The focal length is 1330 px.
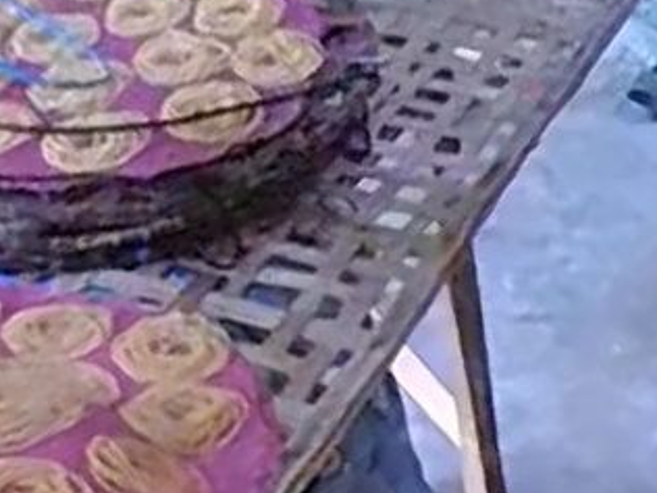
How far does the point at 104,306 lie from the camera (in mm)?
909

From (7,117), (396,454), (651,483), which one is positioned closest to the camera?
(7,117)

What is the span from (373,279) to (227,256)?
118 mm

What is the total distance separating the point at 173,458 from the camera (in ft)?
2.48

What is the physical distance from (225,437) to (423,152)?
0.39 metres

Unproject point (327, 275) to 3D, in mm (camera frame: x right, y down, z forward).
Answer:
(-1, 20, 938)

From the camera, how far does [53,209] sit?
36.67 inches

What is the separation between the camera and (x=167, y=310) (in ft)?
2.91

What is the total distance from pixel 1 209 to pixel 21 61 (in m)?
0.22

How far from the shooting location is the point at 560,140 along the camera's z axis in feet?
9.37

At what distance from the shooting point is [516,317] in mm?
2509

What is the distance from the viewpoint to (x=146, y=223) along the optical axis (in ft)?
3.12

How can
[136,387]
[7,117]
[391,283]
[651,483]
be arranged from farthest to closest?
[651,483] > [7,117] > [391,283] > [136,387]

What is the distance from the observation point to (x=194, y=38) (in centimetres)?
108.2

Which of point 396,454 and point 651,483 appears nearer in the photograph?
point 396,454

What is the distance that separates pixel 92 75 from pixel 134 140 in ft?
0.32

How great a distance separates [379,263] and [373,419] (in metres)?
0.17

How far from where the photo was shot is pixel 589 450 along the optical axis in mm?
2104

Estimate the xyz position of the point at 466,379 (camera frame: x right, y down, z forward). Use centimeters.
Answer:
(16.5, 15.9, 158.6)

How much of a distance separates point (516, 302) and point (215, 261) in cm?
166.1

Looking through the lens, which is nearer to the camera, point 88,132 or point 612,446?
point 88,132

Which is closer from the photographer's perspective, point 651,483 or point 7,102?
point 7,102

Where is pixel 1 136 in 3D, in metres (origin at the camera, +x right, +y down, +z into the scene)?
(-0.244, -0.082, 1.005)
